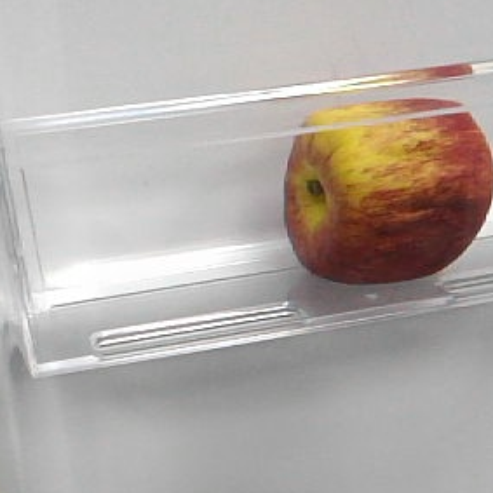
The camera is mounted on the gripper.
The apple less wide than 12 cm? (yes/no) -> Yes.
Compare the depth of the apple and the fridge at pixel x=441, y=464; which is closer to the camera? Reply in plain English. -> Looks like the apple.
